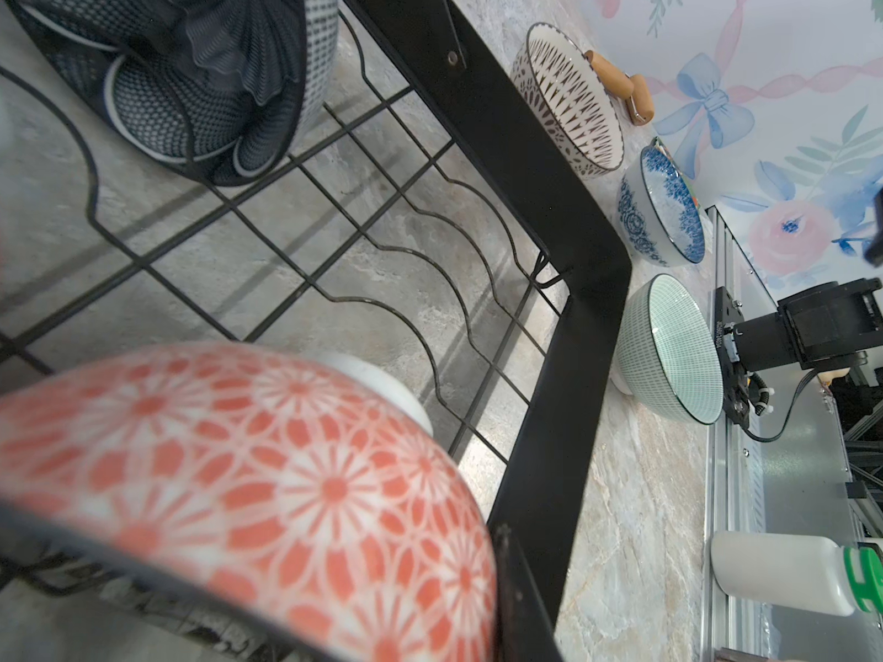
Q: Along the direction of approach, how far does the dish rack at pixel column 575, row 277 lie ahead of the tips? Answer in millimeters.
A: 192 mm
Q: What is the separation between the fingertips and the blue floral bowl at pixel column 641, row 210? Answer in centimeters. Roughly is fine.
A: 32 cm
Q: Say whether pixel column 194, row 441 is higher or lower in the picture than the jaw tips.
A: Higher
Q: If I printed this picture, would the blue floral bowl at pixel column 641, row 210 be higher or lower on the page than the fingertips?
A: Higher
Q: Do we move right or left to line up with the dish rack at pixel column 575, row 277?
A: Right
